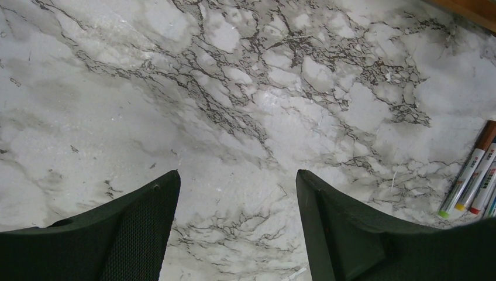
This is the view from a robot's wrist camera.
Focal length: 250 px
**Question:** From the tips of the fingers, how far forward along the approach axis is the pen located at (482, 146)?
**Answer:** The approach depth from the fingertips to the pen located at (482, 146) is about 12 cm.

**Question:** Is the pen located at (482, 146) sitting left or right of the fingertips?
**Answer:** To center on the pen located at (482, 146), the arm must translate right.

